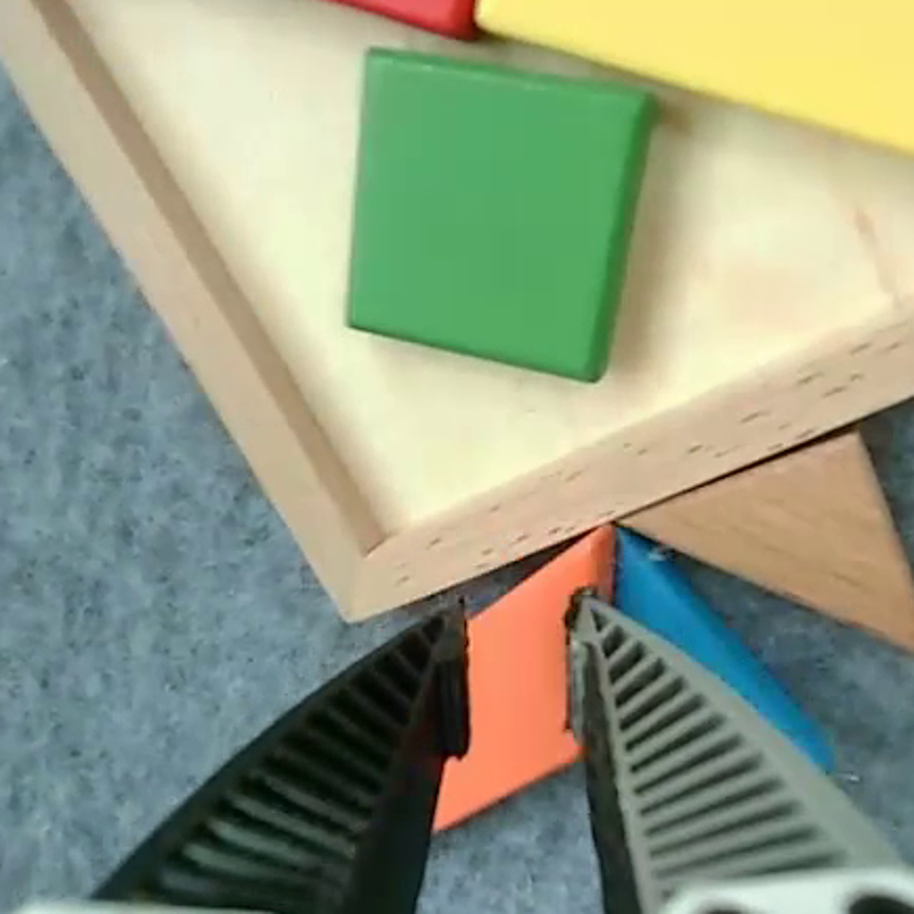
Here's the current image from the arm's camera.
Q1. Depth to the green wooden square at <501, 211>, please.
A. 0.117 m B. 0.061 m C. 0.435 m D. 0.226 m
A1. A

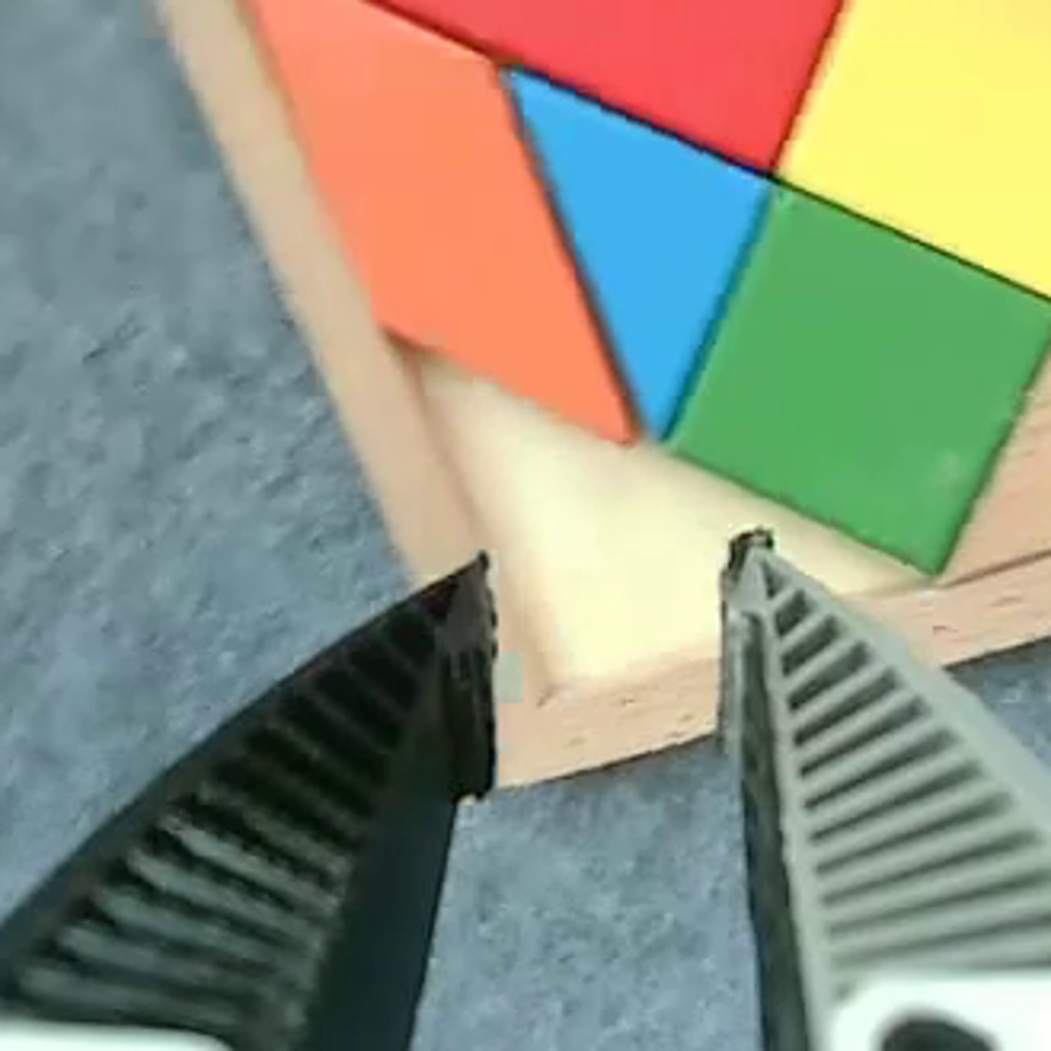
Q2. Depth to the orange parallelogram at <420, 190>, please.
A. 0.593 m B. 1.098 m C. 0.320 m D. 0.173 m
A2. D

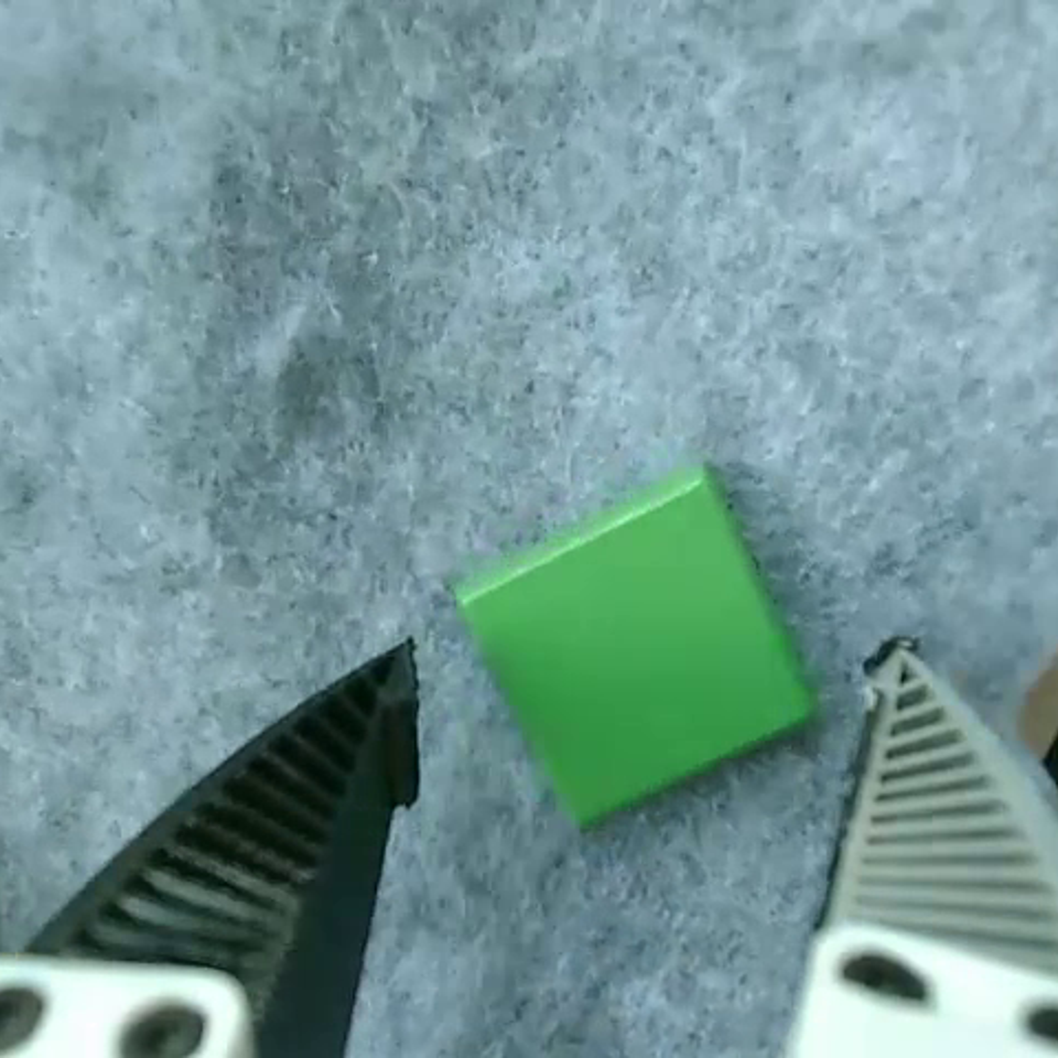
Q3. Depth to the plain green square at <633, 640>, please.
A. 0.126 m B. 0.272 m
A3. A

